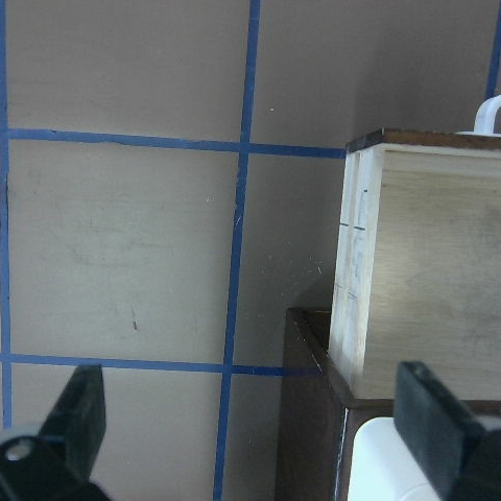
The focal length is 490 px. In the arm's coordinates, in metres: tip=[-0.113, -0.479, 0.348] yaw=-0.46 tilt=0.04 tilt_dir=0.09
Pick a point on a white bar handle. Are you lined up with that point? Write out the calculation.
White bar handle: pixel (483, 127)
Going straight down, the gripper lands at: (221, 225)
Gap right in the image ≈ 0.183 m
Gap up in the image ≈ 0.086 m
Image right, in the arm's axes = (cos(yaw), sin(yaw)) = (cos(-0.46), sin(-0.46)) = (0.896, -0.444)
Image up, in the arm's axes = (-sin(yaw), cos(yaw)) = (0.444, 0.896)
Move = gap right × image right + gap up × image up = 0.183 × (0.896, -0.444) + 0.086 × (0.444, 0.896) = (0.202, -0.004) m
Target = tip + move = (-0.113, -0.479) + (0.202, -0.004) = (0.089, -0.483) m
Distance to move = √(0.202² + (-0.004)²) = 0.202 m
Lined up (within 0.02 m)? 0.202 ≥ 0.02, so no
